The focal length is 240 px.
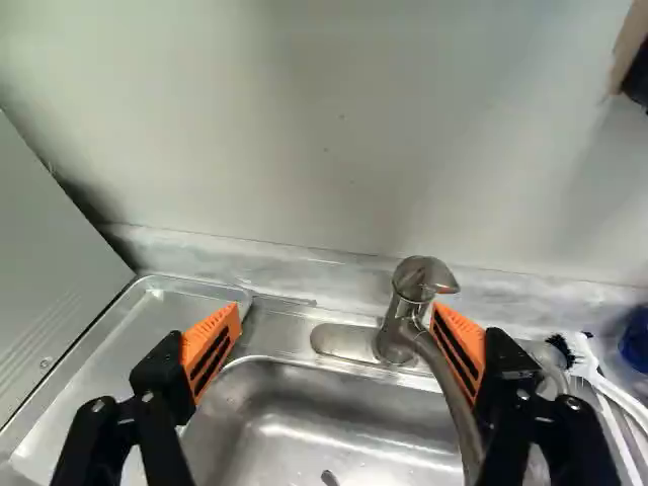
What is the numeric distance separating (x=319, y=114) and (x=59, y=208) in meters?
0.38

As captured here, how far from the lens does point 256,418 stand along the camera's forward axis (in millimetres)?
457

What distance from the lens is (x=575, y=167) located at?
0.25 metres

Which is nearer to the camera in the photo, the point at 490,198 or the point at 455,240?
the point at 490,198

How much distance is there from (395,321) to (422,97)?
246mm

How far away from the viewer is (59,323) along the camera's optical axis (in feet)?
1.12

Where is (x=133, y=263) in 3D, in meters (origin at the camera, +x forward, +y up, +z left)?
(0.482, -0.020, 0.403)

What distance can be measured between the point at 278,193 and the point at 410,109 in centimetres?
19.8

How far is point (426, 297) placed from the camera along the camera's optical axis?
256mm

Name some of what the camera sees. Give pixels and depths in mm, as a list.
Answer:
- tap [397,326]: 292 mm

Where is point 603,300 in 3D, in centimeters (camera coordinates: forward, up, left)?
(34.2, -6.8, -39.7)

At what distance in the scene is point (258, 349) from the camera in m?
0.39

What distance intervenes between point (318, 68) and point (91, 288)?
465 millimetres

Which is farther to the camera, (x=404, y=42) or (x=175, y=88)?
(x=175, y=88)

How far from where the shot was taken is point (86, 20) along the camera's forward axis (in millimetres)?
237

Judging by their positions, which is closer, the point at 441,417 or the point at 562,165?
the point at 562,165

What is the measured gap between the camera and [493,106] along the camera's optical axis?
23.2 centimetres

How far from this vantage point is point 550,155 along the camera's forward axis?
0.825ft
